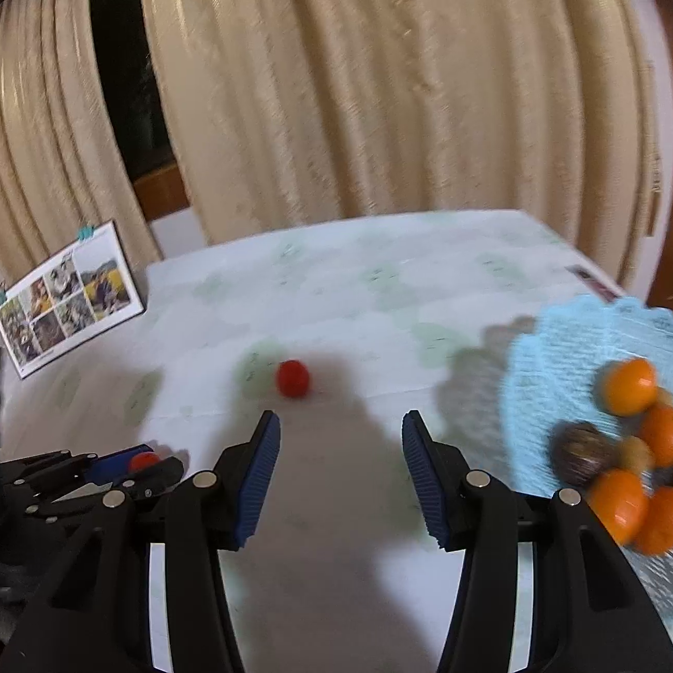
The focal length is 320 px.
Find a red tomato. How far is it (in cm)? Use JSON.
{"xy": [291, 377], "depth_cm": 21.9}
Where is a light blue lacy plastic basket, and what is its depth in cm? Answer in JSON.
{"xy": [555, 363], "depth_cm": 16.9}
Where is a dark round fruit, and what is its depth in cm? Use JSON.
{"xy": [584, 452], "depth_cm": 12.2}
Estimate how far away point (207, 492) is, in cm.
7.0
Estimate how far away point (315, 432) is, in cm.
20.2
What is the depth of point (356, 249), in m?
0.392
